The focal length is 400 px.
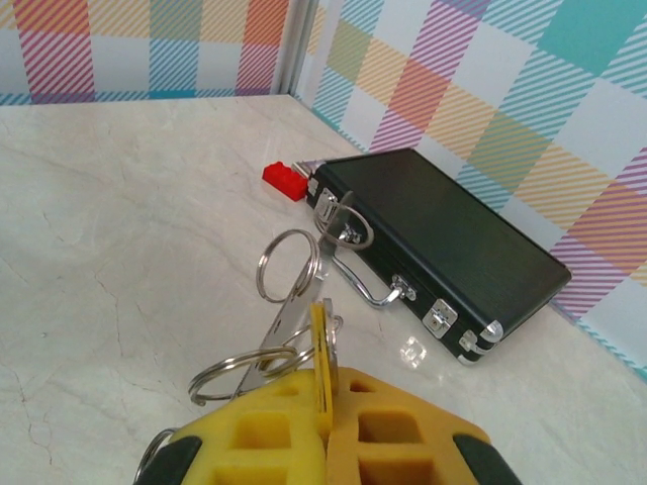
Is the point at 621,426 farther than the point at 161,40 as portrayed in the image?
No

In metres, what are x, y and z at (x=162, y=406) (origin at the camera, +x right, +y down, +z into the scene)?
(-0.119, 0.124, 0.300)

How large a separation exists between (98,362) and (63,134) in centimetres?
34.3

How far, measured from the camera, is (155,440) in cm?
27.4

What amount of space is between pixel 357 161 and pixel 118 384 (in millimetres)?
382

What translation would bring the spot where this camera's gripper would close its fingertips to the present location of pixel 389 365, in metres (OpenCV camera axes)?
(0.068, 0.084, 0.295)

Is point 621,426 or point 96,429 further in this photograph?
point 621,426

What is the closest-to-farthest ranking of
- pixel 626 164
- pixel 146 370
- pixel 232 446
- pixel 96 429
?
pixel 232 446 < pixel 96 429 < pixel 146 370 < pixel 626 164

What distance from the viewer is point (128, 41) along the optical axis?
2.018 feet

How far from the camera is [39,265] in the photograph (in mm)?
358

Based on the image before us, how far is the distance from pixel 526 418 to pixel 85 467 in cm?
37.9

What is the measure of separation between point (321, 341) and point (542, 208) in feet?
1.86

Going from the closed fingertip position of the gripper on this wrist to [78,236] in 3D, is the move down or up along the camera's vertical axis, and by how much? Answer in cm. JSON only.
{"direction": "up", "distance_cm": 4.2}

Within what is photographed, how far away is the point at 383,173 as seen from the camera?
534 millimetres

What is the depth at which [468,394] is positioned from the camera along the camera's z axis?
0.39m

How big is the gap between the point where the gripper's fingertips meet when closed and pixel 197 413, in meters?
0.25

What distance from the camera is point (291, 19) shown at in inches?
30.11

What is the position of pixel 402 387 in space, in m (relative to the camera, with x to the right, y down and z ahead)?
(0.079, 0.135, 0.373)

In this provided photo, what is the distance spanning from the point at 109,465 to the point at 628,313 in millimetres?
591

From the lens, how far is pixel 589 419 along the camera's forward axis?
0.41 meters

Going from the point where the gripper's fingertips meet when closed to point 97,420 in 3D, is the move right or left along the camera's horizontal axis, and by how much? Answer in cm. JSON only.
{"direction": "left", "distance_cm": 15.9}

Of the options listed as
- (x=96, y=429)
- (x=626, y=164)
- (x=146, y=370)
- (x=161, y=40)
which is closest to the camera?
(x=96, y=429)

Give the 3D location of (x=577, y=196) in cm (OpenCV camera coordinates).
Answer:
(33.8, -6.2, 51.4)

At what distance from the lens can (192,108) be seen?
0.65 metres

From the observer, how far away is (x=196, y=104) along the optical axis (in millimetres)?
669

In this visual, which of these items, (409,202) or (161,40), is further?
(161,40)

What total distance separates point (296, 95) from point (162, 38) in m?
0.30
